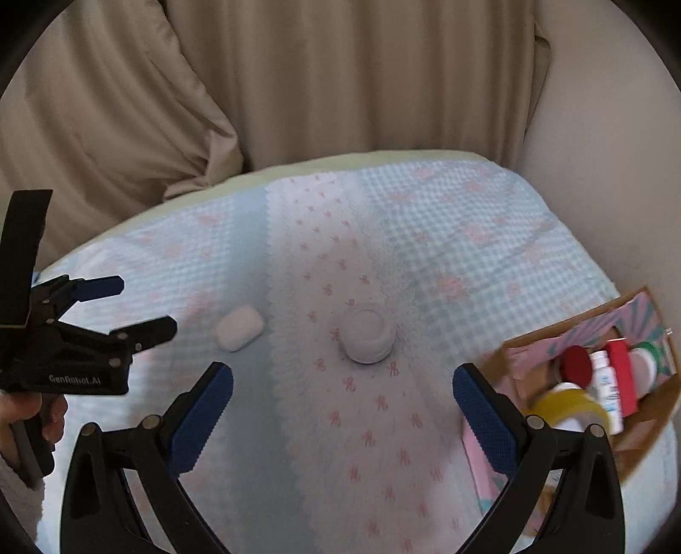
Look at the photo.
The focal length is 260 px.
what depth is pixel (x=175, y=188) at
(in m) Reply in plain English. Estimated at 0.562 metres.
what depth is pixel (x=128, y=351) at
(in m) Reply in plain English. Estimated at 0.117 metres.
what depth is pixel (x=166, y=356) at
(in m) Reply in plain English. Estimated at 0.273 metres.
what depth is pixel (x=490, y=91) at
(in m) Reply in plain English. Estimated at 0.479 metres.
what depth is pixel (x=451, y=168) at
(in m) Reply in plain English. Estimated at 0.482 metres.
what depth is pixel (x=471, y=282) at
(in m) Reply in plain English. Estimated at 0.309 metres.
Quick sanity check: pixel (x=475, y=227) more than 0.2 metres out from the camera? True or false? True
